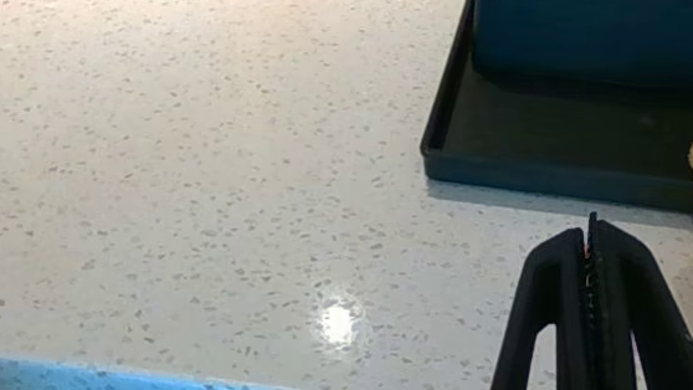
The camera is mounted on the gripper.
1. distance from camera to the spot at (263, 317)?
295 mm.
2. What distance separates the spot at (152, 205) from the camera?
353 mm.
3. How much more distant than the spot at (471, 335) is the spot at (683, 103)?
122 mm.
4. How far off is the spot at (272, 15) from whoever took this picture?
492 mm.
